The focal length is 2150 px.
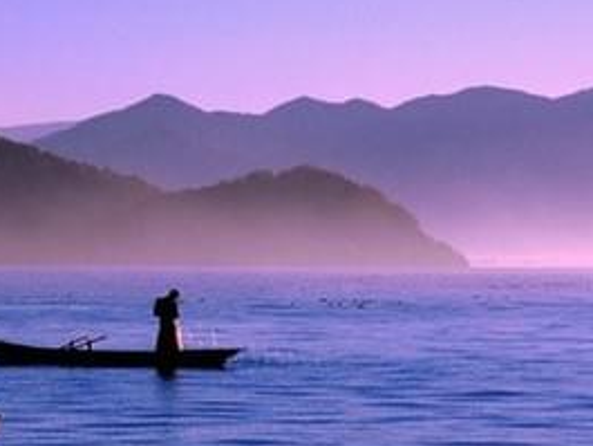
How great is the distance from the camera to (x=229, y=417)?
4873cm

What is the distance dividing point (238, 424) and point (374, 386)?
1749 centimetres

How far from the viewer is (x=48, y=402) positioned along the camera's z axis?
181ft

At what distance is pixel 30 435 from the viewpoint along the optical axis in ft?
143

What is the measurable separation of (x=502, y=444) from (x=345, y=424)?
6114mm

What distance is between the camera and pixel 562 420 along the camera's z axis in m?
49.0

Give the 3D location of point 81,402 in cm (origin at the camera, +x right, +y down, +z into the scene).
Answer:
(-551, 460, 5505)

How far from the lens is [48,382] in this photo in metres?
65.4

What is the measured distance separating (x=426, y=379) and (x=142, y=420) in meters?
21.2

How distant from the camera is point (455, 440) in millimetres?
42587

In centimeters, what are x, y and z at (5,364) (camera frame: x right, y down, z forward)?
(-985, 478, 7247)

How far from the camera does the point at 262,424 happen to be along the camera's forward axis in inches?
1842

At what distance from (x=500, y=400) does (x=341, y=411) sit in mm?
6552

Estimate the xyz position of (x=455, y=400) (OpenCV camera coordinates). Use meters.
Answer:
(4.17, 4.66, 56.95)

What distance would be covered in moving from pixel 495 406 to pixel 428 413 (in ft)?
10.5

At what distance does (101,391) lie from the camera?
197 ft

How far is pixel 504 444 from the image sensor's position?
136 ft

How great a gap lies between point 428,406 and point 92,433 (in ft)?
40.1
